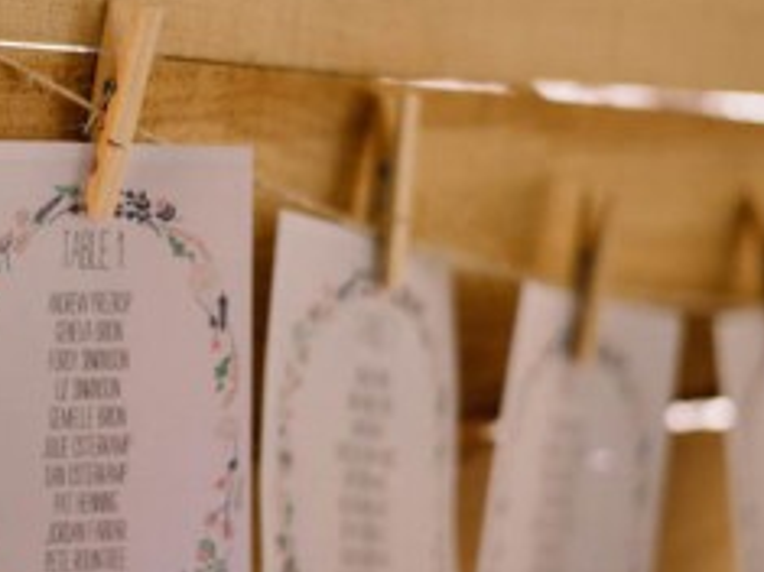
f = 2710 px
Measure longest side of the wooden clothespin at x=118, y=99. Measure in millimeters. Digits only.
67
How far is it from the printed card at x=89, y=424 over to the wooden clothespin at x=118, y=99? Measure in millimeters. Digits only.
101
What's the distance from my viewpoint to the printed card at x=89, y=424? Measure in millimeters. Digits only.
840
